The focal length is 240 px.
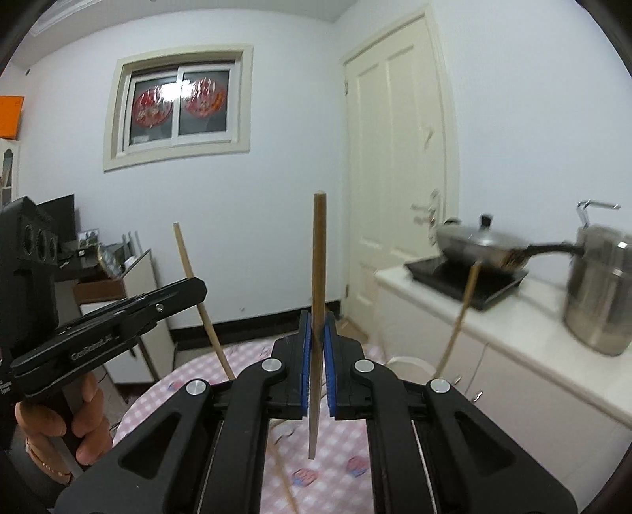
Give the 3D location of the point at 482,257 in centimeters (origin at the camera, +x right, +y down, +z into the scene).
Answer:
(40.4, 0.0, 49.0)

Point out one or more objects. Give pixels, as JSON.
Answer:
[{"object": "white-rimmed pink cup", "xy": [409, 362]}, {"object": "leaning stick", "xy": [460, 316]}]

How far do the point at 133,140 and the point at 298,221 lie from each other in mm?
1352

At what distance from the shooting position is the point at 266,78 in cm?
132.9

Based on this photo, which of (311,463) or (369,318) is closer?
(311,463)

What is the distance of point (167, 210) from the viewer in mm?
1328

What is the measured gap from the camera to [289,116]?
1464mm

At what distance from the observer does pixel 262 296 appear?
1721 mm

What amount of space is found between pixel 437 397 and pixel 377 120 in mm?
1513

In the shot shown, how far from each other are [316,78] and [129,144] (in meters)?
1.42

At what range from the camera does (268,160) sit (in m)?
1.50

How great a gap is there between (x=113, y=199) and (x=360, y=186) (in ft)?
5.38

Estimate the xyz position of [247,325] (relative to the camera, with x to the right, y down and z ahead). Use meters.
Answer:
(-0.496, 0.498, 1.713)

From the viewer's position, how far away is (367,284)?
1.62 m

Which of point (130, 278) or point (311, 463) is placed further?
point (130, 278)

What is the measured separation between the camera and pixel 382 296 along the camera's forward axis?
2.235 ft

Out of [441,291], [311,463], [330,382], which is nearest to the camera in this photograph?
[330,382]

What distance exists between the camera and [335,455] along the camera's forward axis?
240 mm
